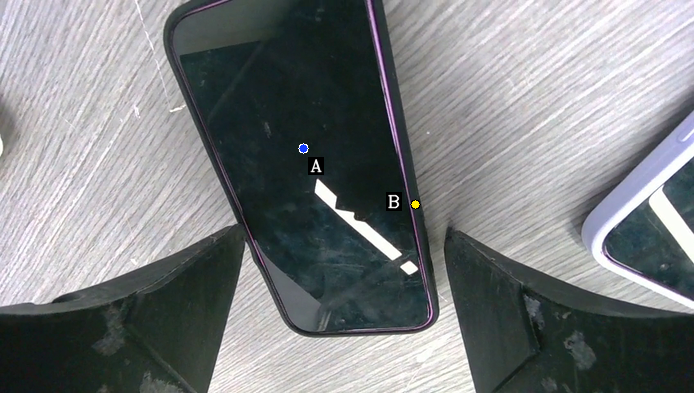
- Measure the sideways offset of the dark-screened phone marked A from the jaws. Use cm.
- 1.4 centimeters left
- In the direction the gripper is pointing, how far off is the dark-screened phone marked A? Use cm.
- 1.5 centimeters
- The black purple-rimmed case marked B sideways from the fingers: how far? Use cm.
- 2.9 centimeters right
